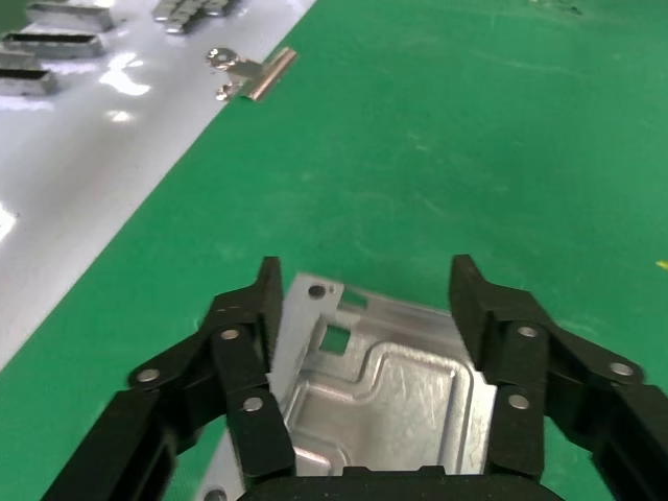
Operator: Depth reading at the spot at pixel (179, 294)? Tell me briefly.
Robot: Maybe 24.6cm.
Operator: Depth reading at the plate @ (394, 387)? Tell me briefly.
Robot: Maybe 21.0cm.
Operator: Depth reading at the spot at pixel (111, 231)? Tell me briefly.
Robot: Maybe 27.5cm.
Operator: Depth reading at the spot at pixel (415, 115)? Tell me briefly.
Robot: Maybe 32.8cm.
